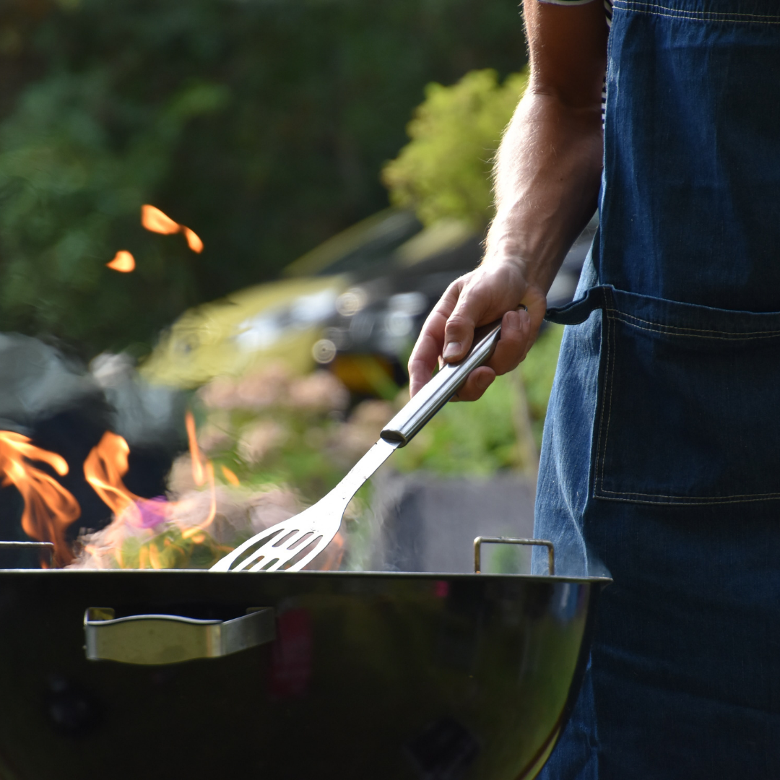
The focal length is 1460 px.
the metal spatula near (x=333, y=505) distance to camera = 101.5cm
